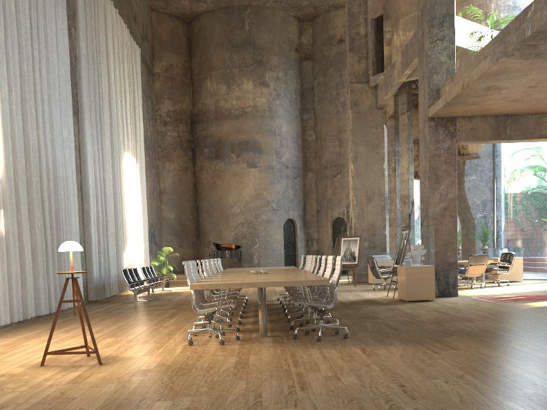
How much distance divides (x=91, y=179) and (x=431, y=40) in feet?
28.0

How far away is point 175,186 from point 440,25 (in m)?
16.1

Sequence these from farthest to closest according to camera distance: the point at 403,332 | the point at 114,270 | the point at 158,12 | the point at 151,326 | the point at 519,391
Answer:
1. the point at 158,12
2. the point at 114,270
3. the point at 151,326
4. the point at 403,332
5. the point at 519,391

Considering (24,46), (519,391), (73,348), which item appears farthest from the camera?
(24,46)

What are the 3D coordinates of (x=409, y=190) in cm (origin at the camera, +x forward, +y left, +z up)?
(1938, -426, 42)

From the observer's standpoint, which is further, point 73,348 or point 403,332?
point 403,332

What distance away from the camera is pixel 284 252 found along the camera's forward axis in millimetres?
27163

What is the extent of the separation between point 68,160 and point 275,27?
633 inches

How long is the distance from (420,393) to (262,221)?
73.2 feet

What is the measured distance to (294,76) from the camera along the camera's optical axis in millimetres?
28262

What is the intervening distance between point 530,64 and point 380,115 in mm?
10644

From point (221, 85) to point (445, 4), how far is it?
14.9m

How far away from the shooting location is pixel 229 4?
2709 centimetres

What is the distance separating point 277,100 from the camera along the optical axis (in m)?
27.4

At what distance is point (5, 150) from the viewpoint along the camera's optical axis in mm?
10156

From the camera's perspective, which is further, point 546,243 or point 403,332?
point 546,243

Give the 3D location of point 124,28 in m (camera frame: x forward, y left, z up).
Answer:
(20.75, 4.81, 5.62)

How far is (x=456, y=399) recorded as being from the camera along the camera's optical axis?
4132 millimetres

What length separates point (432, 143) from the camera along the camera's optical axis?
526 inches

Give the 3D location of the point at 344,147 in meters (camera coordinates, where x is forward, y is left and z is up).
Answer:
(27.32, -3.13, 2.47)

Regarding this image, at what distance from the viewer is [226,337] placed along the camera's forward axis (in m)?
7.84

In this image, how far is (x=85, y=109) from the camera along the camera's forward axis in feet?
50.4

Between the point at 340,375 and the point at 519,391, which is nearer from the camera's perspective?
the point at 519,391
